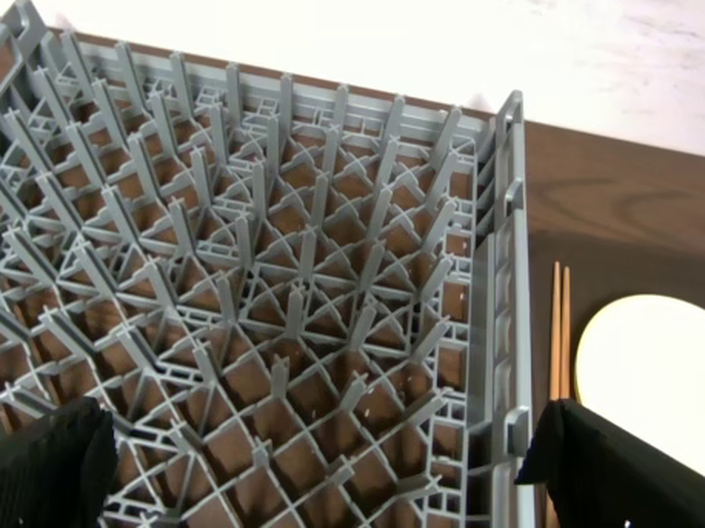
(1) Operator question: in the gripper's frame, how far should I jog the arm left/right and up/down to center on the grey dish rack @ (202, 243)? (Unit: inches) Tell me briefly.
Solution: It's 4.1 inches left and 4.8 inches down.
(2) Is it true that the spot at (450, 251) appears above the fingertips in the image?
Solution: Yes.
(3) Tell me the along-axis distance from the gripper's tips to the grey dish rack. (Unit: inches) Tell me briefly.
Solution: About 13.5 inches, forward only.
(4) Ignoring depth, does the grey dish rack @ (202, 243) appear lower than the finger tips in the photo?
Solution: No.
